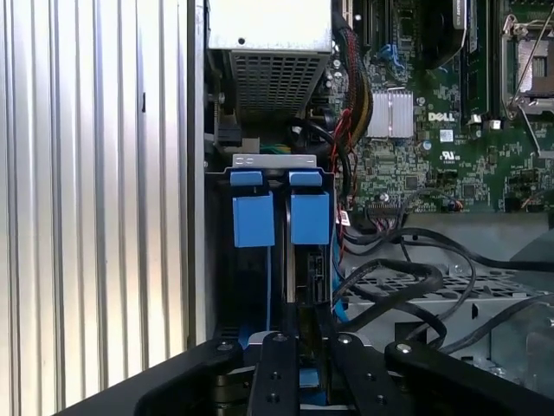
The spot at pixel (x=157, y=106) vs the spot at pixel (x=261, y=19): is the first one nearer the camera? -> No
Let me know the depth of the disk near (x=309, y=269). Round it. -> 0.19 m
How do the spot at pixel (x=54, y=91) and the cage near (x=275, y=161) compare, which is closer to the camera? -> The cage near (x=275, y=161)
Which is more close to camera, the spot at pixel (x=119, y=325) or the spot at pixel (x=322, y=271)? -> The spot at pixel (x=322, y=271)
How far from the spot at pixel (x=261, y=19) is the disk near (x=309, y=269)? Round it. -> 0.13 m
What's the camera depth reading for the spot at pixel (x=36, y=141)? Round it. -> 0.31 m
